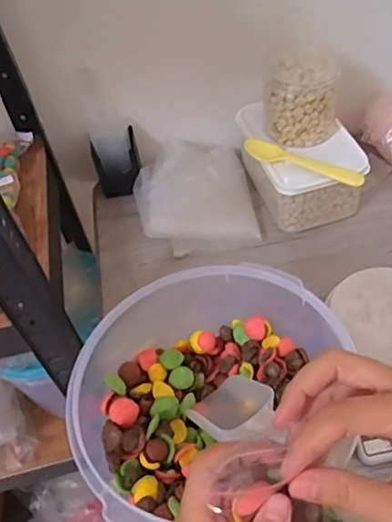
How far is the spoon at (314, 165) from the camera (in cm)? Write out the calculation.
Edge pixels: (243, 146), (365, 181)
True size parallel to the image plane ≈ 15.7 cm
Apparent size = √((365 − 243)² + (181 − 146)²) = 127 px
Focal length ≈ 530 px
Depth = focal length × true size / apparent size = 530 × 15.7 / 127 = 65.5 cm
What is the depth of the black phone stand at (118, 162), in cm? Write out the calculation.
Edge pixels: (110, 135), (128, 195)
True size parallel to the image plane ≈ 9.0 cm
Apparent size = √((128 − 110)² + (195 − 135)²) = 63 px
Depth = focal length × true size / apparent size = 530 × 9.0 / 63 = 75.7 cm
